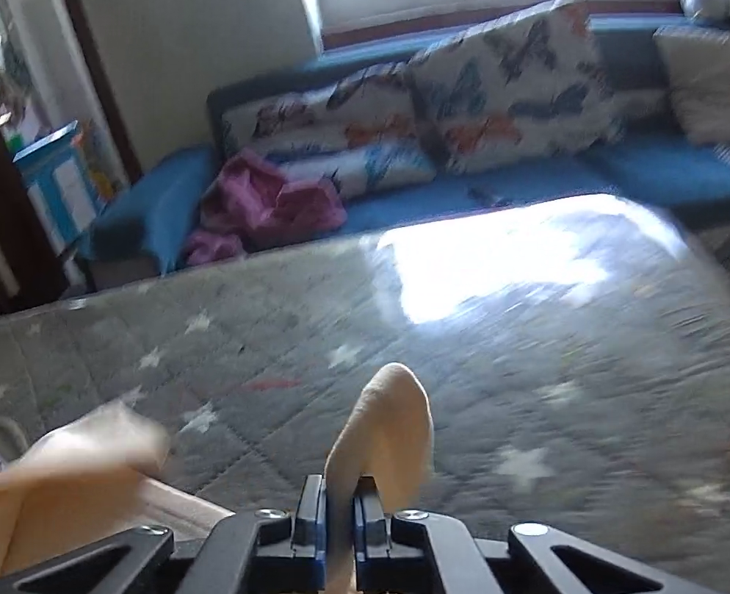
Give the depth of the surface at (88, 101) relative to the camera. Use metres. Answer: 3.505 m
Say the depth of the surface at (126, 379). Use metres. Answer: 0.390 m
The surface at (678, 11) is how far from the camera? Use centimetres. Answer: 180.5 cm
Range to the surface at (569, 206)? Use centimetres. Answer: 47.4 cm
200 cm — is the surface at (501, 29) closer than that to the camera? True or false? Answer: True
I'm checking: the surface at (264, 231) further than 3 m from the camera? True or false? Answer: False
